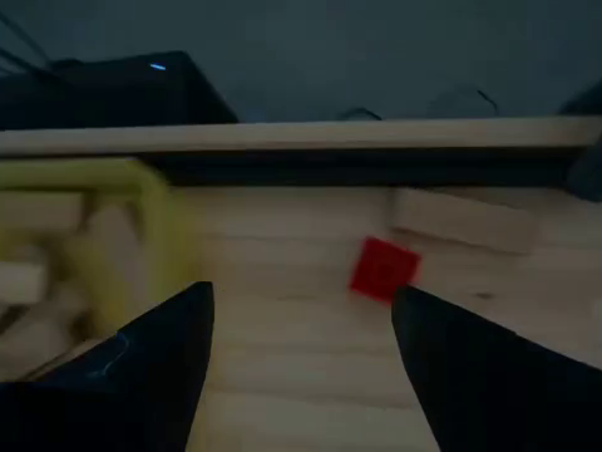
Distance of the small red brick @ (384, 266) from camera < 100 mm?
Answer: nope
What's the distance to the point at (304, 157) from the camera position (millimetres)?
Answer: roughly 250 mm
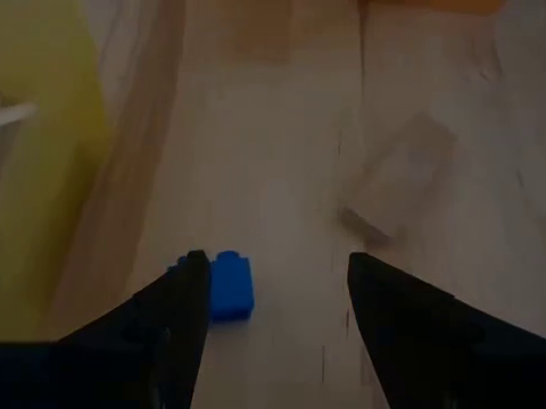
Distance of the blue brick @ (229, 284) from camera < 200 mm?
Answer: yep
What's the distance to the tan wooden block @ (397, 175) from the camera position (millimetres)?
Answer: roughly 190 mm
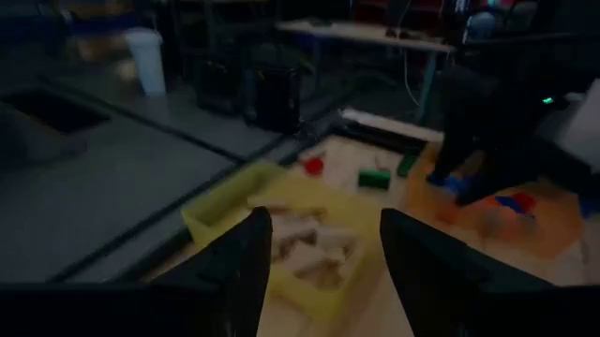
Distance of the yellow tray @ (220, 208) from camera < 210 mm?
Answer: nope
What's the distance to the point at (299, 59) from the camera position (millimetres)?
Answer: roughly 4344 mm
